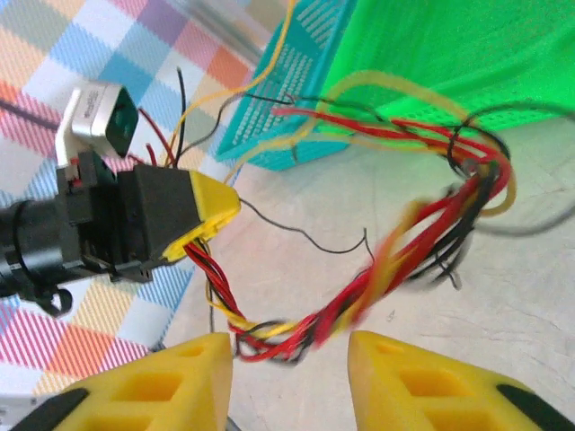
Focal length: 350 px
[request] the camera and the surface at (287, 310) less than 30 inches apart? True or false?
[reply] True
[request] Depth reading at the surface at (106, 168)?
[reply] 8.4 inches
[request] What's the 3D distance the surface at (537, 303) to the surface at (83, 35)?
[reply] 33.0 inches
[request] Give me the range from the camera to the surface at (315, 75).
[reply] 16.3 inches
[request] Which is closer to where the photo was taken from, the surface at (544, 408) or the surface at (537, 303)?
[reply] The surface at (544, 408)
